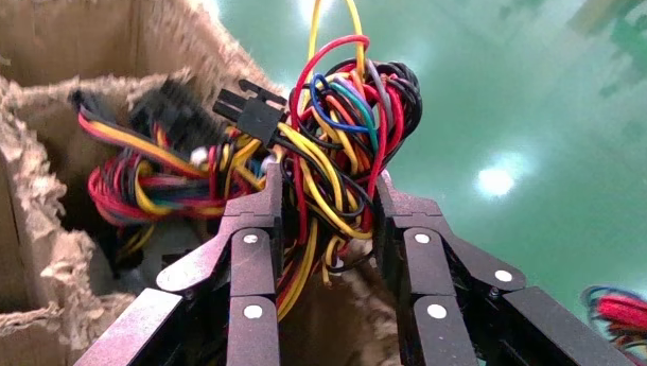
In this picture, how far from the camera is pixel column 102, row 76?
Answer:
Pixel column 102, row 76 sits about 10.9 in away.
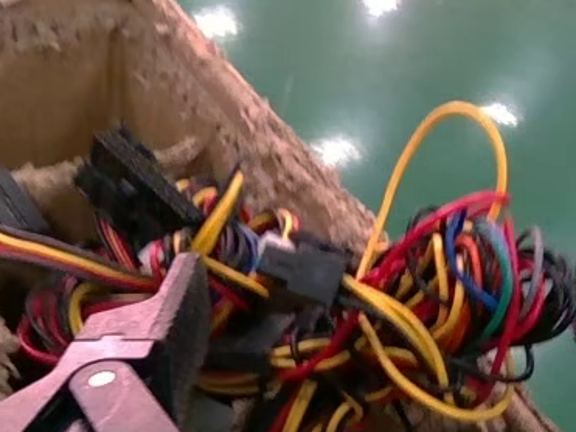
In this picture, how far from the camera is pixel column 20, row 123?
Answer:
Pixel column 20, row 123 sits about 10.8 in away.
